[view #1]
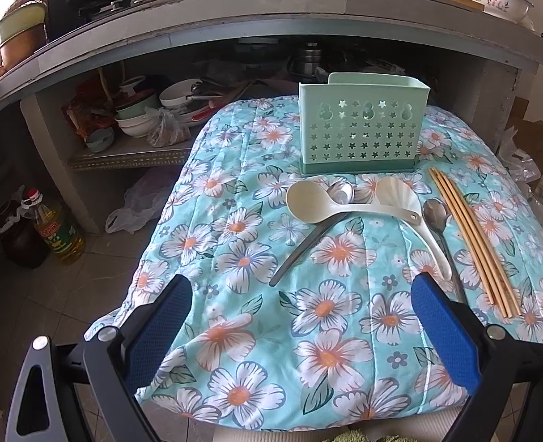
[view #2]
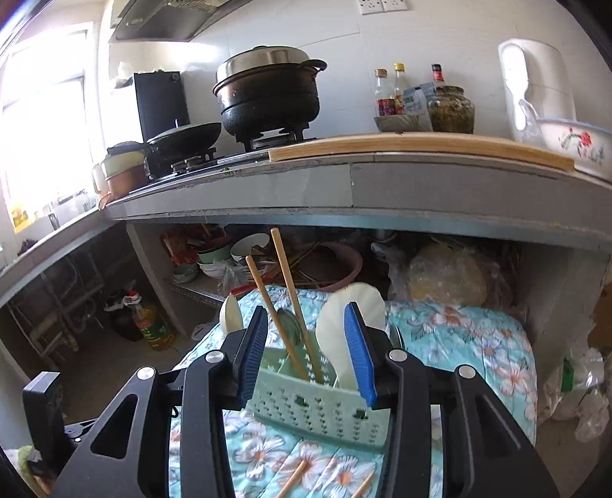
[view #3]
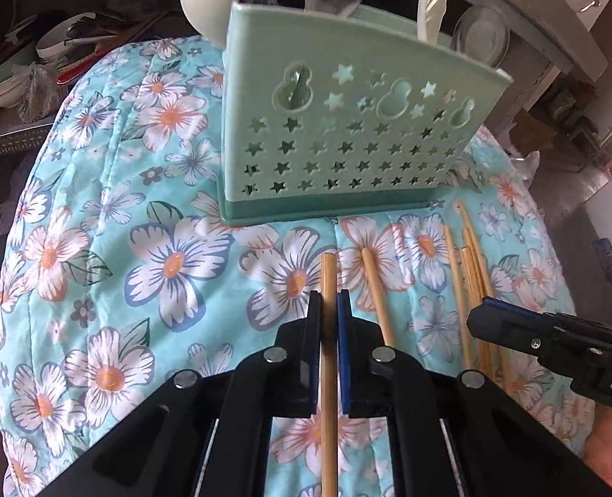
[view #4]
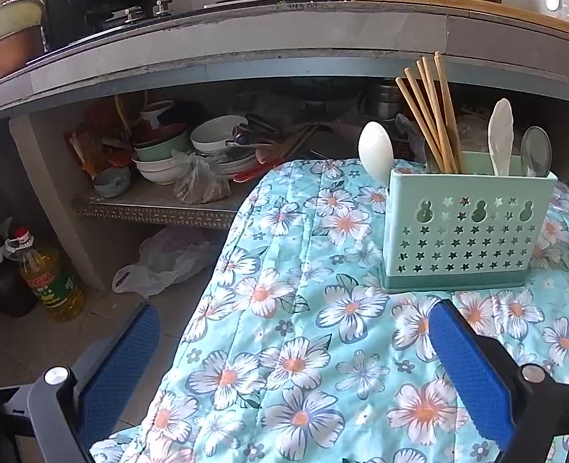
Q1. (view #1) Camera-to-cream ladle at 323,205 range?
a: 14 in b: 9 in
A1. a

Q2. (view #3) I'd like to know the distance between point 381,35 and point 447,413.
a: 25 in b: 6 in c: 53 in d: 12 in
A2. b

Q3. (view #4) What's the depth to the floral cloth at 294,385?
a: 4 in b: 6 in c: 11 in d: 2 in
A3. c

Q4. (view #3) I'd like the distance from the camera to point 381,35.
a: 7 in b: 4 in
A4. b

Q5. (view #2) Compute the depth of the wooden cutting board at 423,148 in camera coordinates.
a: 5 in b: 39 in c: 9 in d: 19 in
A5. c

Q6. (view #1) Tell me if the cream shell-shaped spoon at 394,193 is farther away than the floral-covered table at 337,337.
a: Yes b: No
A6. a

